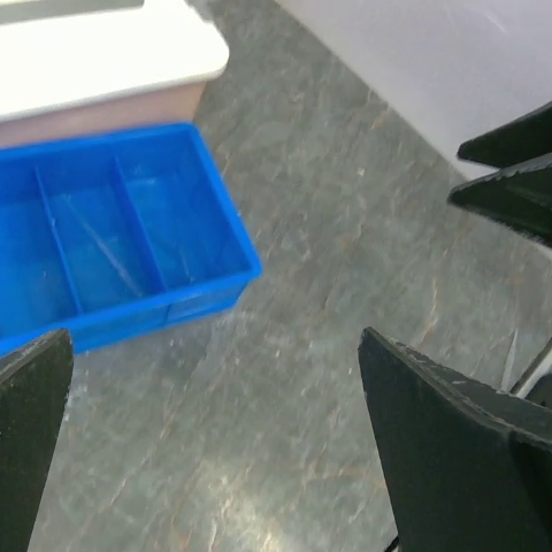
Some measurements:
How far forward is the blue divided tray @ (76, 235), measured from the fingertips along where the gripper points? (in cm)
Answer: 30 centimeters.
Teleop check — nudging the hand 60 centimeters forward, would it still be short of the white lid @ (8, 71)? Reply YES or NO.
Answer: NO.
how much left or right till im lined up with the blue divided tray
(in cm)
Answer: Left: 15 centimeters.
distance left right from fingers to the white lid? (in cm)
Answer: Left: 18 centimeters.
